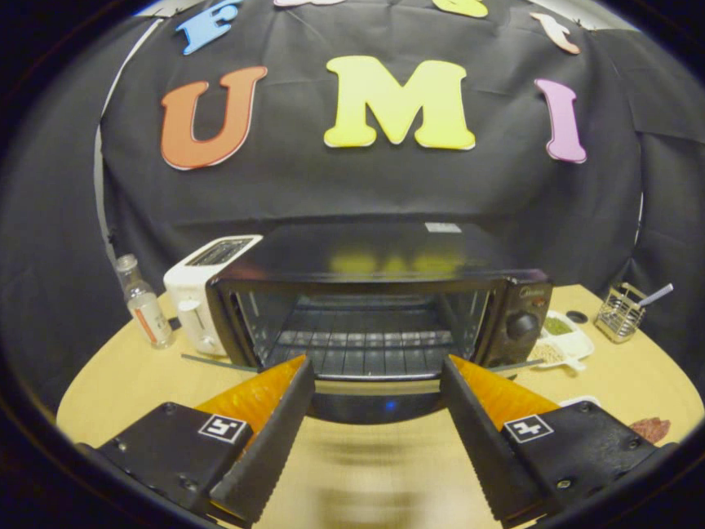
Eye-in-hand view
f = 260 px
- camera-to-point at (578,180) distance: 49.7 centimeters
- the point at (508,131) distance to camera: 48.7 centimeters
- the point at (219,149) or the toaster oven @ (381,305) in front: The toaster oven @ (381,305)
